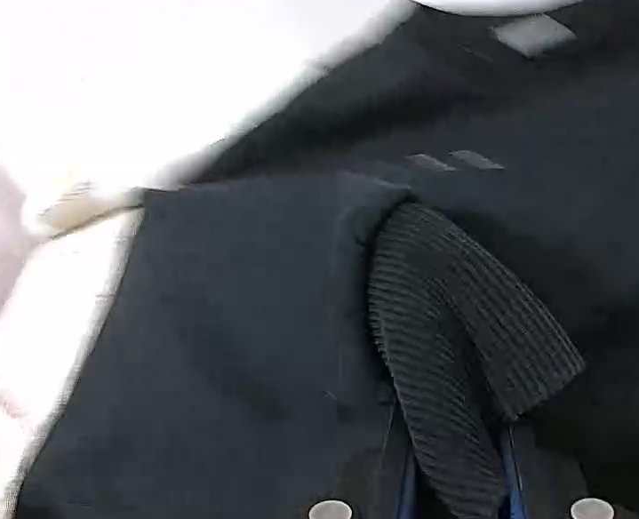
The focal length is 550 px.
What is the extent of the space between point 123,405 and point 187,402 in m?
0.04

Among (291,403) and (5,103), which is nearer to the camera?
(291,403)

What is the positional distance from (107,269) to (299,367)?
0.19 metres

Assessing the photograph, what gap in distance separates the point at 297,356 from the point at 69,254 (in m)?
0.25

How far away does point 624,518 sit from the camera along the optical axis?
6.5 cm

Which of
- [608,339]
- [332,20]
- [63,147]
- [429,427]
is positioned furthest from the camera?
[63,147]

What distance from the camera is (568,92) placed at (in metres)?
0.25

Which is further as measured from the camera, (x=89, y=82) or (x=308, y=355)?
(x=89, y=82)

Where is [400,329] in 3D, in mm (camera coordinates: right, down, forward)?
(16, 14, 109)

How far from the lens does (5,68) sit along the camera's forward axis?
0.35 meters

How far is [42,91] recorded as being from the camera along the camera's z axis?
14.08 inches

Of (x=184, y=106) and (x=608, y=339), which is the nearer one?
(x=608, y=339)

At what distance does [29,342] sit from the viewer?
0.30m

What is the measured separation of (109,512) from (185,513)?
0.110ft

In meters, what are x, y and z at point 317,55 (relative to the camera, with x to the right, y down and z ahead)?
(-0.005, -0.128, 0.329)

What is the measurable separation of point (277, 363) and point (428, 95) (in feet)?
0.53

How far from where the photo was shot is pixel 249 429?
16.8 centimetres

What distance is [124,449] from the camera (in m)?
0.18

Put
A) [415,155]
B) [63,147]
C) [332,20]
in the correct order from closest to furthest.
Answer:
[415,155] < [332,20] < [63,147]

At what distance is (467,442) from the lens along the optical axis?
0.10 metres

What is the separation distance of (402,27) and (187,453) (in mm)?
235

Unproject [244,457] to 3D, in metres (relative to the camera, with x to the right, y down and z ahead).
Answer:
(-0.025, 0.060, 0.161)

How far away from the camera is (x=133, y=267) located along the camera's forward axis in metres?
0.28
